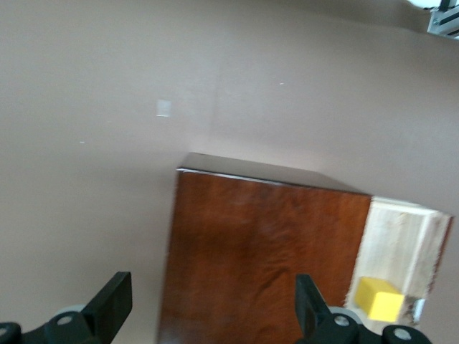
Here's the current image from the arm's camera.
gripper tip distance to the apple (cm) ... not in frame
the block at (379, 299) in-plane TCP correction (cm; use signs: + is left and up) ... (-24.2, -15.7)
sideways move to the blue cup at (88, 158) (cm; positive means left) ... not in frame
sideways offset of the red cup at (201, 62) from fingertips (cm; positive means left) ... no red cup in this image
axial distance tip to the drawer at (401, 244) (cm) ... 29.7
